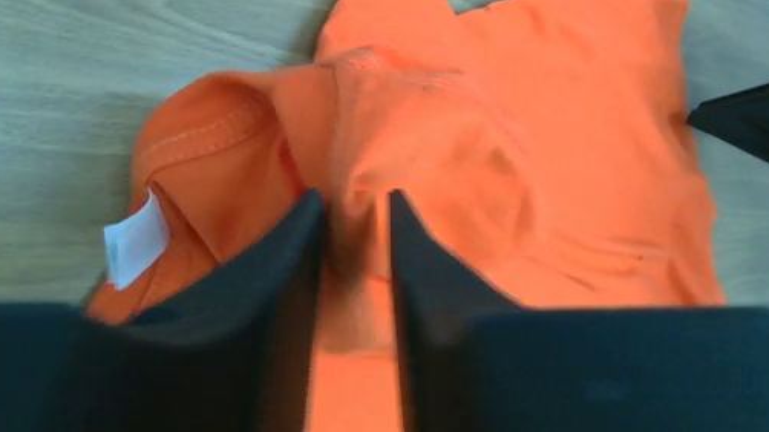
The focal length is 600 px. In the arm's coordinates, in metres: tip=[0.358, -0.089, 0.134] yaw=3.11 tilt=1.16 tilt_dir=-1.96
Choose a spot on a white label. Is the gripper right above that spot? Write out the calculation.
White label: at (137, 239)
Spot straight below the gripper: (220, 200)
Gap right in the image ≈ -0.020 m
Gap up in the image ≈ -0.014 m
Image right, in the arm's axes = (cos(yaw), sin(yaw)) = (cos(3.11), sin(3.11)) = (-1.000, 0.032)
Image up, in the arm's axes = (-sin(yaw), cos(yaw)) = (-0.032, -1.000)
Move = gap right × image right + gap up × image up = -0.020 × (-1.000, 0.032) + (-0.014) × (-0.032, -1.000) = (0.020, 0.013) m
New position = tip + move = (0.358, -0.089) + (0.020, 0.013) = (0.378, -0.076) m
Distance to move = √(0.020² + 0.013²) = 0.024 m
Lined up (within 0.02 m)? 0.024 ≥ 0.02, so no
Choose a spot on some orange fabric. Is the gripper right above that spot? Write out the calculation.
Orange fabric: at (524, 117)
Spot straight below the gripper: (220, 200)
Gap right in the image ≈ 0.219 m
Gap up in the image ≈ 0.056 m
Image right, in the arm's axes = (cos(yaw), sin(yaw)) = (cos(3.11), sin(3.11)) = (-1.000, 0.032)
Image up, in the arm's axes = (-sin(yaw), cos(yaw)) = (-0.032, -1.000)
Move = gap right × image right + gap up × image up = 0.219 × (-1.000, 0.032) + 0.056 × (-0.032, -1.000) = (-0.221, -0.049) m
New position = tip + move = (0.358, -0.089) + (-0.221, -0.049) = (0.137, -0.138) m
Distance to move = √((-0.221)² + (-0.049)²) = 0.226 m
Lined up (within 0.02 m)? 0.226 ≥ 0.02, so no
